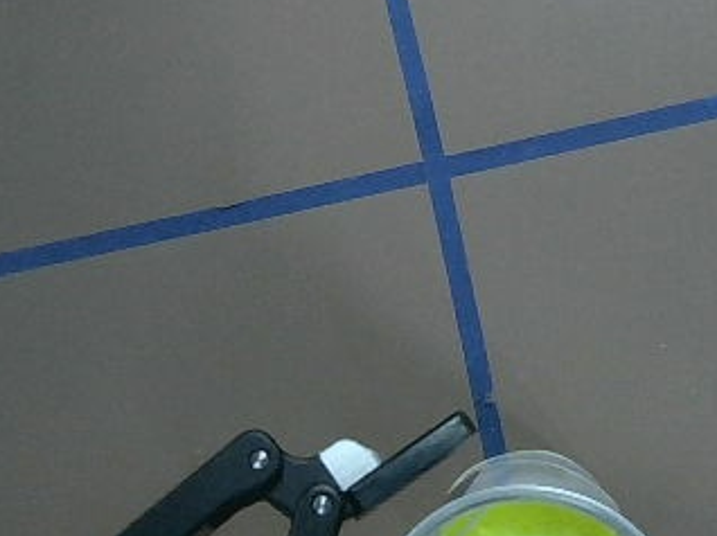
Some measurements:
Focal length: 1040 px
how far between point (16, 206) and point (343, 134)
Report lengths in cm. A rough figure will do. Just the number. 15
For this image, determine the depth of point (343, 134). Report lengths in cm. A rough figure will do. Just the number. 47
How far into the scene is point (161, 131), counting from the camera, in cm? A rough figure will do. Just the number. 48
